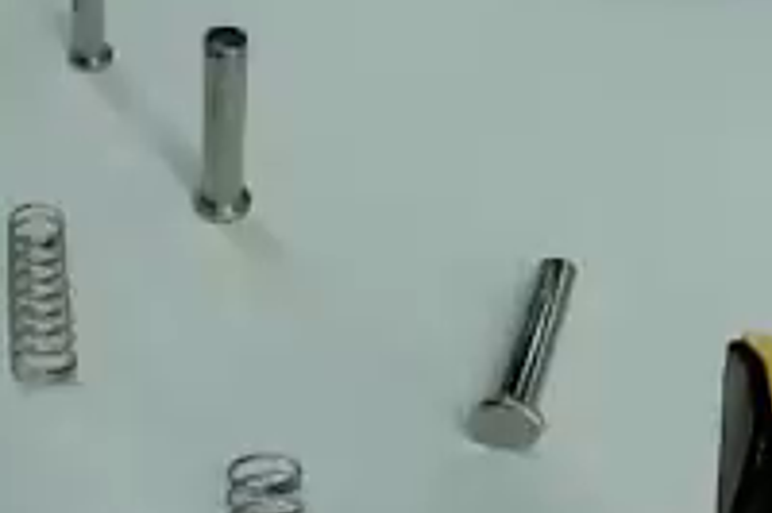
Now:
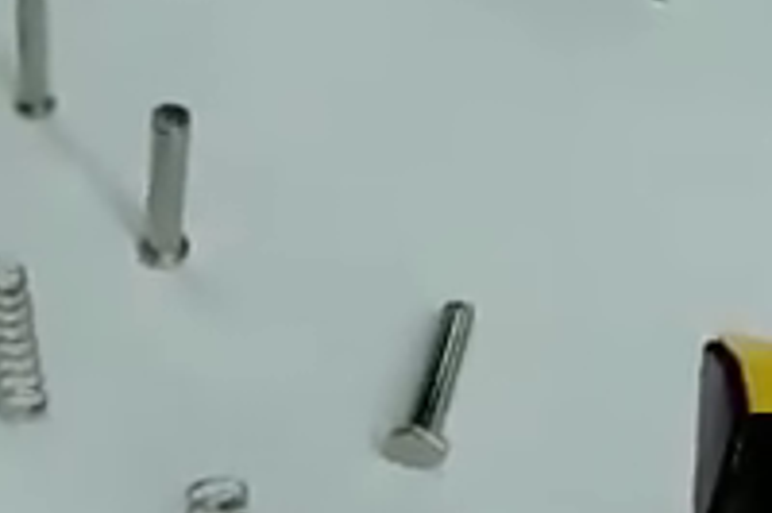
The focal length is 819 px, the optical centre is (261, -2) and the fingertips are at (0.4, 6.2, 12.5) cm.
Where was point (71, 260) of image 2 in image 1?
[120, 213]
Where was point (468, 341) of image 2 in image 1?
[568, 301]
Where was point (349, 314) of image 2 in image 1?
[429, 276]
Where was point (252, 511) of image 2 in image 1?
[305, 495]
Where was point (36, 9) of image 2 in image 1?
out of view
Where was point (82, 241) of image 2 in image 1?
[134, 193]
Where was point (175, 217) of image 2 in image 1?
[234, 164]
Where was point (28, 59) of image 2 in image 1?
[83, 8]
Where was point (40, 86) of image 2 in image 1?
[96, 36]
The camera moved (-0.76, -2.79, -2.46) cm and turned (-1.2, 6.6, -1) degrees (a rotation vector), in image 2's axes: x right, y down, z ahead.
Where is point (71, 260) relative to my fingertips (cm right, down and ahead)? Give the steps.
Match in image 1: (120, 213)
Lens distortion: too large to triangulate
Depth by eye ≈ 25.3 cm
Right of the camera ≈ -6.2 cm
Down from the camera ≈ 8.6 cm
Offset = (right, down, depth) − fingertips = (-6.2, 8.6, 25.3) − (0.4, 6.2, 12.5) = (-6.6, 2.4, 12.8) cm
Between the fingers? no
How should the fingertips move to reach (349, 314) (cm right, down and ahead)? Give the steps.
Match in image 1: (429, 276)
Lens distortion: too large to triangulate
Depth by eye ≈ 24.6 cm
Right of the camera ≈ 2.8 cm
Down from the camera ≈ 10.1 cm
Offset = (right, down, depth) − fingertips = (2.8, 10.1, 24.6) − (0.4, 6.2, 12.5) = (2.4, 3.9, 12.1) cm
Between the fingers? no
